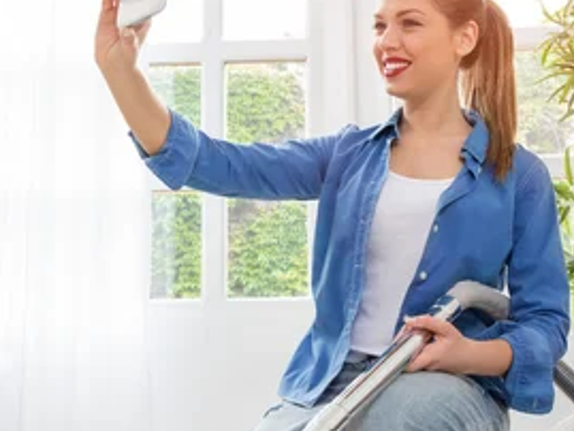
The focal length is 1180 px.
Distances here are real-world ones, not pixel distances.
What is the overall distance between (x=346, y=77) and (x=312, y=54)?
0.46 feet

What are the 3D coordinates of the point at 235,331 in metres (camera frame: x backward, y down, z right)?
(-3.20, 0.32, -0.14)

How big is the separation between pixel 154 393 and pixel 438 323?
5.80 ft

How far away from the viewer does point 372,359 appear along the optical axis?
65.5 inches

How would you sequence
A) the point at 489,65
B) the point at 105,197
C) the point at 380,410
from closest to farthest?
the point at 380,410 → the point at 489,65 → the point at 105,197

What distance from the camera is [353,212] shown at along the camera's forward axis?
67.5 inches

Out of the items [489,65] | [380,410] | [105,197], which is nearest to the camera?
[380,410]

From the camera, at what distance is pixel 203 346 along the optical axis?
3.18 metres

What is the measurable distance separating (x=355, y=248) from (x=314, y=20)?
1.79 metres

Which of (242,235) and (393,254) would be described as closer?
(393,254)

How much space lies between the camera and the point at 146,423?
2961 mm

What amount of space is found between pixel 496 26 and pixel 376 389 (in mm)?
686

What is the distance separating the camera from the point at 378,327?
1.67 m

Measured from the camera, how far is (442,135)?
1.78m

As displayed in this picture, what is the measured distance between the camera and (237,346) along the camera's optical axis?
3.19 metres

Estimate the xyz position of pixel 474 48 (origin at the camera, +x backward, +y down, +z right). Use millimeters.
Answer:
(-1790, -249, 280)

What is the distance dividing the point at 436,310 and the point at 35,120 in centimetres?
186

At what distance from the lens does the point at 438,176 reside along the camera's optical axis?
68.1 inches

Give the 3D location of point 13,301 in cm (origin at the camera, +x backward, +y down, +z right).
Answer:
(-303, 22, -71)

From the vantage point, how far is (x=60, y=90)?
10.2 feet

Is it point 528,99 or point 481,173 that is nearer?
point 481,173

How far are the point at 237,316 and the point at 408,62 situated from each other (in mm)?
1605

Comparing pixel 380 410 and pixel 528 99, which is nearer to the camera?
pixel 380 410
